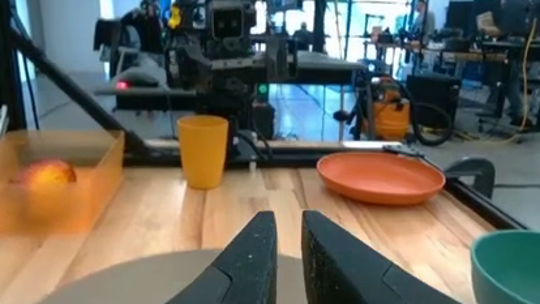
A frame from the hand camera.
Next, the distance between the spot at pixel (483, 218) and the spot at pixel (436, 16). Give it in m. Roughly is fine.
Approx. 5.23 m
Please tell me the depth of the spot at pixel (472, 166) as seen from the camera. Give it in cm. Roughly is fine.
Approx. 71 cm
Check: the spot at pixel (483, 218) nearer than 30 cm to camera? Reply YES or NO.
NO
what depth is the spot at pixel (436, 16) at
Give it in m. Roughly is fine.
Approx. 5.23 m
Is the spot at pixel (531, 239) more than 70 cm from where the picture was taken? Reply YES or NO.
NO
